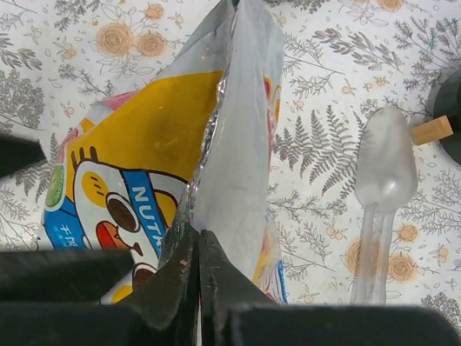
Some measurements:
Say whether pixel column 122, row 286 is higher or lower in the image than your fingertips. Lower
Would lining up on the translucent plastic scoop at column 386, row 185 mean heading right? Yes
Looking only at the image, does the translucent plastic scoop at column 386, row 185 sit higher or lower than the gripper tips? Higher
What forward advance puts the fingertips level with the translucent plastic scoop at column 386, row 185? Around 17.6 cm
